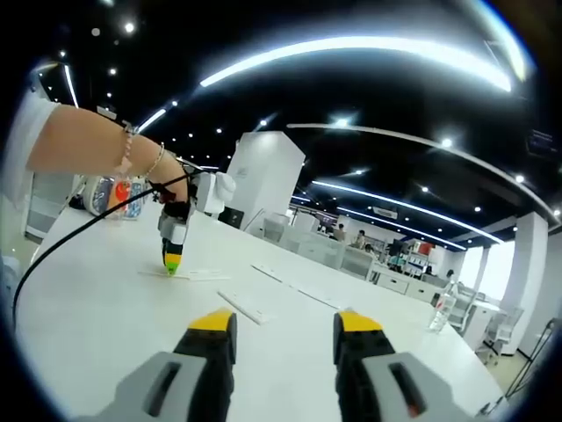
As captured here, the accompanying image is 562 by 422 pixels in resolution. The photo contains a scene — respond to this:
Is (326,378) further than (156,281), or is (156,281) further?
(156,281)

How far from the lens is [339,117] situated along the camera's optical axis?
8.290 feet

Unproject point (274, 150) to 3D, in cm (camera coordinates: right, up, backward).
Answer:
(-14.9, 132.9, -309.6)

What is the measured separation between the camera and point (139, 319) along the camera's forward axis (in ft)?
0.47

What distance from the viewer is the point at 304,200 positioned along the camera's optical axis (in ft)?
17.82

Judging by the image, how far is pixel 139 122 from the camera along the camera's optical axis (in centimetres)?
385.6

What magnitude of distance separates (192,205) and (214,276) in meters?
0.18

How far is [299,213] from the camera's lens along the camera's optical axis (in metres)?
2.76

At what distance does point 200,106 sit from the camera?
3.07 m

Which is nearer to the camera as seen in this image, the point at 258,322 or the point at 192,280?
the point at 258,322

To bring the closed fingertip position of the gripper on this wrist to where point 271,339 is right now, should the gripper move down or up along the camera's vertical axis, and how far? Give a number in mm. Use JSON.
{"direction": "down", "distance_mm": 103}

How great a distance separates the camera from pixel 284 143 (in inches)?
127.21

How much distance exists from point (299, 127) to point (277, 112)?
540 mm

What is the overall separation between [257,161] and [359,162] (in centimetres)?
225.4

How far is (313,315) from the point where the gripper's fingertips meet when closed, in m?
0.26

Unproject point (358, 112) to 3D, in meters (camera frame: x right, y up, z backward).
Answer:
(1.147, 1.717, -2.244)

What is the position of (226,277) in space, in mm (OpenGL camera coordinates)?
(-129, -118, -398)

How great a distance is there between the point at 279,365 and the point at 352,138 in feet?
11.87

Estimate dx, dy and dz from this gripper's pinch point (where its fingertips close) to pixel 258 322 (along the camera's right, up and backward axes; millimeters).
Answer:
(-49, -94, -130)

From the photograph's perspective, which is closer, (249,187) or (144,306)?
(144,306)

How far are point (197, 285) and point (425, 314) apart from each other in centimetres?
81.7

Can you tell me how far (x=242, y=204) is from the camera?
3197 mm

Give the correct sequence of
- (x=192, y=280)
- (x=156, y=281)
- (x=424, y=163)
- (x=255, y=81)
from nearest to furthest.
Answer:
(x=156, y=281)
(x=192, y=280)
(x=255, y=81)
(x=424, y=163)

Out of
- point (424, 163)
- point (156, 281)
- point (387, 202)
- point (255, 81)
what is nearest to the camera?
point (156, 281)

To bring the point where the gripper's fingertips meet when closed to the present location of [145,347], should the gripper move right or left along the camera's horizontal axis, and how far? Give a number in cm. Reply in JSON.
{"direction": "left", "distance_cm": 14.5}

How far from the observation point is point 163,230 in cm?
25.5

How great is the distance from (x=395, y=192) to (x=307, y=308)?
4986 mm
